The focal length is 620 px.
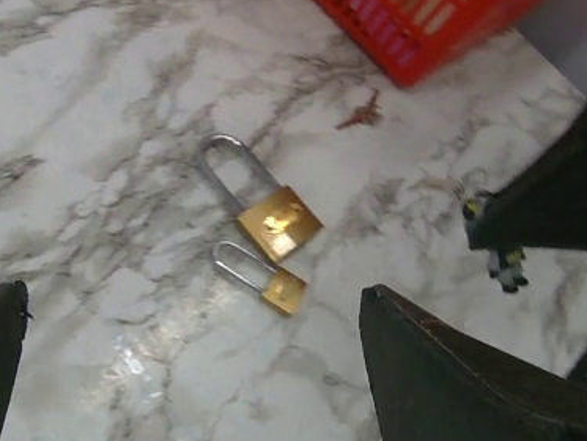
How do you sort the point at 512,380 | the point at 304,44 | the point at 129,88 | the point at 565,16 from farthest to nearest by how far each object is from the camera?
the point at 565,16 > the point at 304,44 > the point at 129,88 > the point at 512,380

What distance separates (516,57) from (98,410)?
23.08 inches

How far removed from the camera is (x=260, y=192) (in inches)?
19.44

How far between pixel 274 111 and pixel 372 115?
3.85 inches

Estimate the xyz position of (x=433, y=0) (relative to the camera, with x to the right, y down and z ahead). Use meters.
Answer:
(0.116, -0.183, 0.532)

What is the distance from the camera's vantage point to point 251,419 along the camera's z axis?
406 mm

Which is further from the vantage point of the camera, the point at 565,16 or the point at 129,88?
the point at 565,16

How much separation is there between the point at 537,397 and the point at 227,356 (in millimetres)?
350

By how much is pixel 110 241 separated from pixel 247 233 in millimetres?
102

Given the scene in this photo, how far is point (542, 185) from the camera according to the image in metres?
0.334

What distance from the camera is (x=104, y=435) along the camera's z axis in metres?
0.365

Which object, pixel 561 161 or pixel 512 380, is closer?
pixel 512 380

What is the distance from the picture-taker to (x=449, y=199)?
0.572m

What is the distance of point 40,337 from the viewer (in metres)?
0.375

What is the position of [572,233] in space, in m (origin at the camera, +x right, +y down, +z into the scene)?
(0.144, 0.007, 0.341)

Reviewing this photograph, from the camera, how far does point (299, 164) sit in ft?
1.717

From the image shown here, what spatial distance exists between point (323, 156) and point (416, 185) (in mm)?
90

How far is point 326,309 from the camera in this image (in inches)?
18.44

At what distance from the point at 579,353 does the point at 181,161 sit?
1.209 ft

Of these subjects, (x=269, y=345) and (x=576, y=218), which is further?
(x=269, y=345)

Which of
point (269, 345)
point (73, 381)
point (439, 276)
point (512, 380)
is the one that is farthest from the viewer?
point (439, 276)

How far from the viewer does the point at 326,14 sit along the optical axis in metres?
0.627

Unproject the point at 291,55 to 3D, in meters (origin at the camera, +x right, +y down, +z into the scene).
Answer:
(-0.003, -0.154, 0.582)
